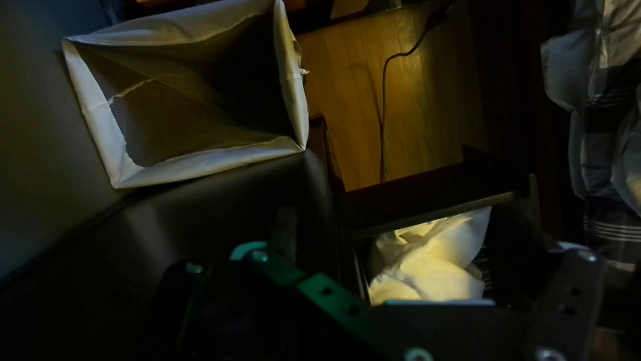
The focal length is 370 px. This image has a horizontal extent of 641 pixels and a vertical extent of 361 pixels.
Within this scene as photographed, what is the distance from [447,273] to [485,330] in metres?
0.503

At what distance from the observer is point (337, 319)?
8.1 cm

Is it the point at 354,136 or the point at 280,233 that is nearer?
the point at 280,233

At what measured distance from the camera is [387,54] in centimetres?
127.7

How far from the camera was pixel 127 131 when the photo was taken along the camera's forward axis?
0.549 metres

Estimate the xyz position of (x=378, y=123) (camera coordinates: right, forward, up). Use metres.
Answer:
(0.203, 1.348, 0.218)

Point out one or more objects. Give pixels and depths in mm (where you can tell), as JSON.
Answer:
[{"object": "cord", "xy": [384, 95]}, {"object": "white-rimmed fabric basket", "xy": [210, 163]}, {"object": "drawer", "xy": [436, 216], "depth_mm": 470}]

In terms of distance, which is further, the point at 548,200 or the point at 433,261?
the point at 548,200

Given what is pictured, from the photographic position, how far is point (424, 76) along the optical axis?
1.306 m

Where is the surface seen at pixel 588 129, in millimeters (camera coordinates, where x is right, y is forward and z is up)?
(616, 854, 123)

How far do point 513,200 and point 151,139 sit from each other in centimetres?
51.5

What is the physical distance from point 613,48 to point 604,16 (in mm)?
68

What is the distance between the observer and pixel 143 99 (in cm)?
55.6

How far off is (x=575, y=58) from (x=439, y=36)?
51.4 cm

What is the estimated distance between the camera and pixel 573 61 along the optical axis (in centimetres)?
83.4

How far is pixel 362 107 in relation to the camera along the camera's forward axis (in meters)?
1.327

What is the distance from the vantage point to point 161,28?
452 mm

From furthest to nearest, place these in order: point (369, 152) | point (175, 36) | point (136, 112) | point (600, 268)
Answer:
1. point (369, 152)
2. point (136, 112)
3. point (175, 36)
4. point (600, 268)
